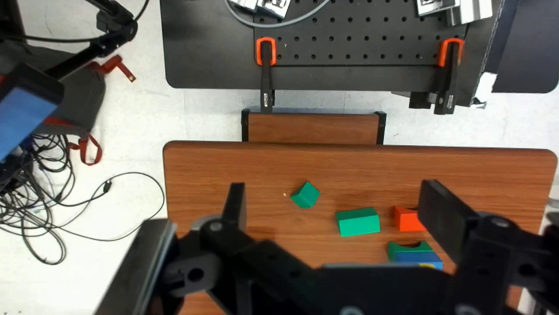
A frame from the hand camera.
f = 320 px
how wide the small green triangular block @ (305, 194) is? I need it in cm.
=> 3.8
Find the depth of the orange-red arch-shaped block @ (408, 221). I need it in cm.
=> 48.8
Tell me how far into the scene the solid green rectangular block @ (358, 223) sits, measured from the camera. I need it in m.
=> 0.496
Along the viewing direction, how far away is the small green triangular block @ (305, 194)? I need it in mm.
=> 486
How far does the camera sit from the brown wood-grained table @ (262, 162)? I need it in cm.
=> 49.2
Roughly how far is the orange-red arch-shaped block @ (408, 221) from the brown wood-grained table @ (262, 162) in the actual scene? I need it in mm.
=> 240
